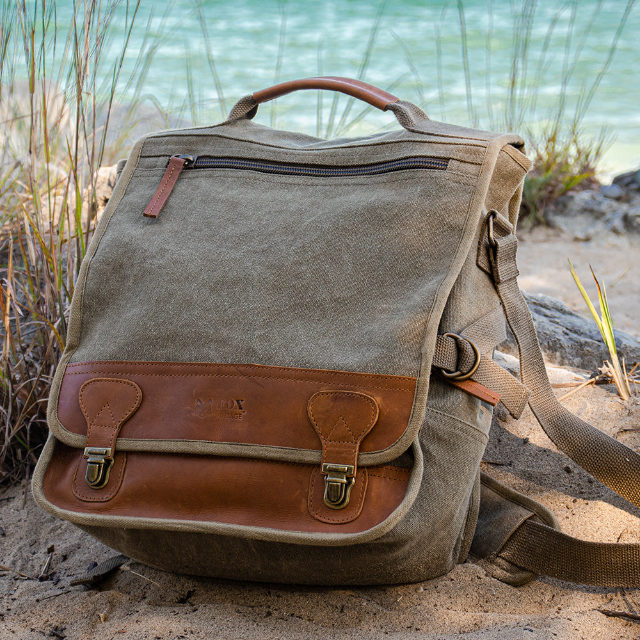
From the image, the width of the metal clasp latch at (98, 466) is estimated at 2.0 centimeters.
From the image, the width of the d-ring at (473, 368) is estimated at 3.5 centimeters.
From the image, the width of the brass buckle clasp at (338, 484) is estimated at 2.1 centimeters.
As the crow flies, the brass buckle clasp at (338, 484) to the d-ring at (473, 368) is 14.5 centimeters.
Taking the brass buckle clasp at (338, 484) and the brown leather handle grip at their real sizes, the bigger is the brown leather handle grip.
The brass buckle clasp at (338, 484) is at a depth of 67.6 centimeters.
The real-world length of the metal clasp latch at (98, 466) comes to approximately 3.4 centimeters.
